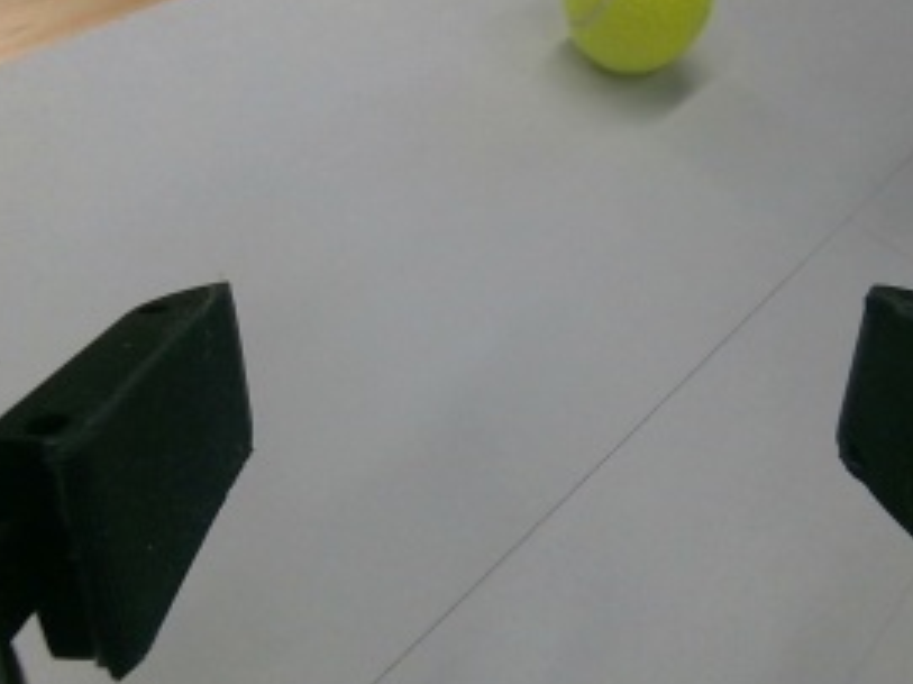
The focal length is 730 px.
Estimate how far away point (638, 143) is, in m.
0.319
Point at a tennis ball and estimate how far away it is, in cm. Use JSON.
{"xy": [638, 18], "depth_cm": 30.3}
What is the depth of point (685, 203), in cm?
30.1
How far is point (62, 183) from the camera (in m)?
0.274
